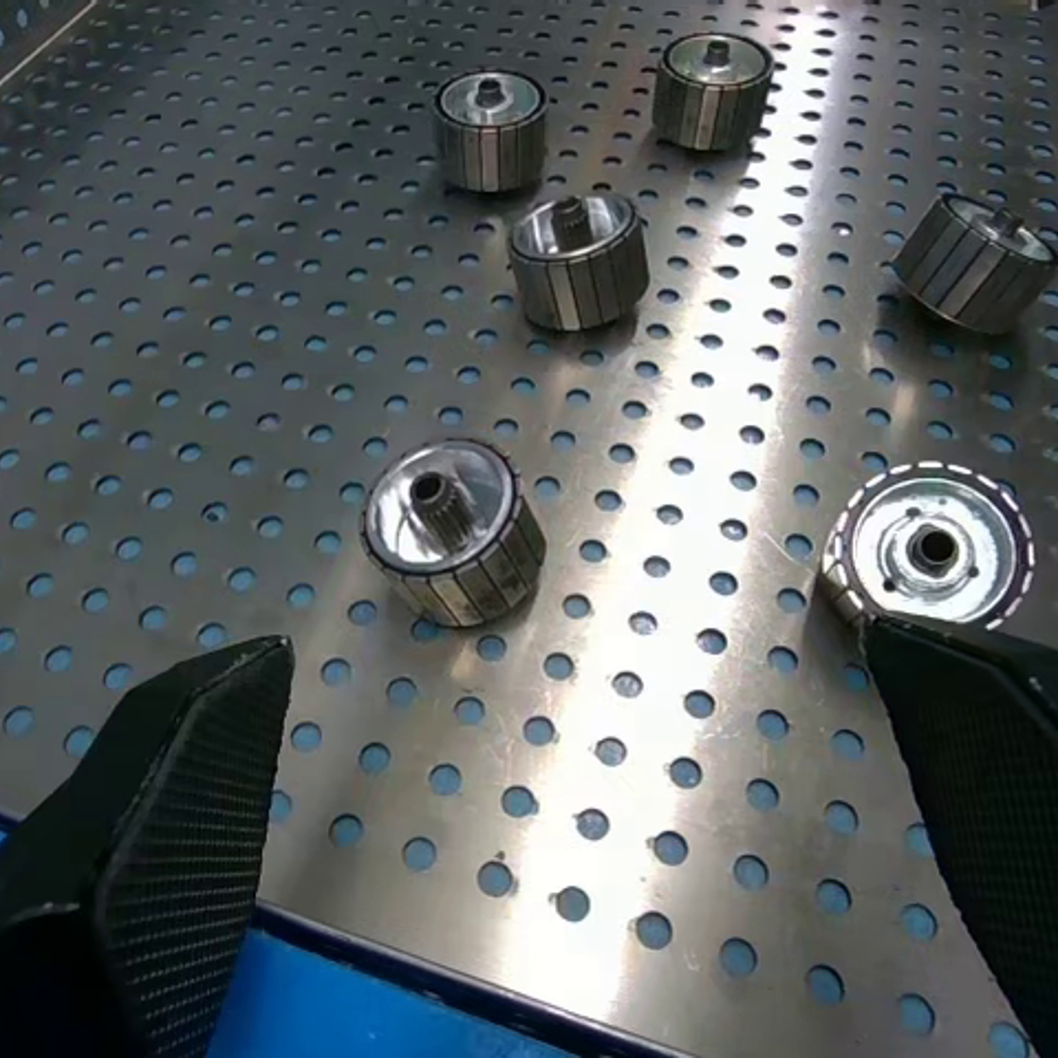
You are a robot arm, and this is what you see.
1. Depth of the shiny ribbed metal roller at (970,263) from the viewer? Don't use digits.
nine inches
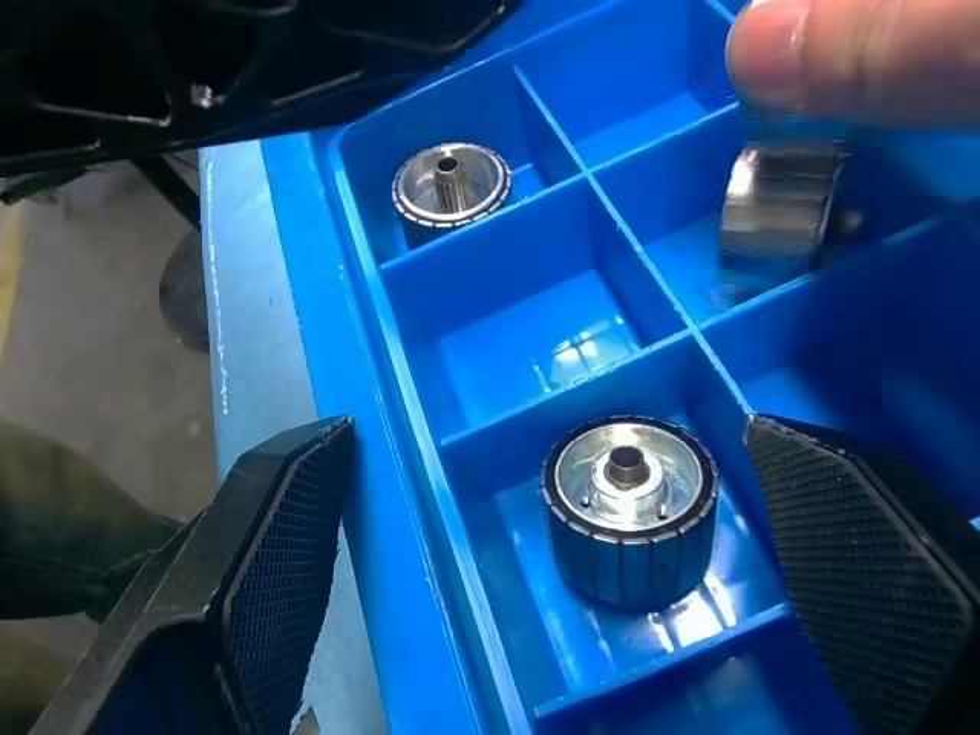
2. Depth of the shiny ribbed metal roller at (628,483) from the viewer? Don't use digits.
four inches
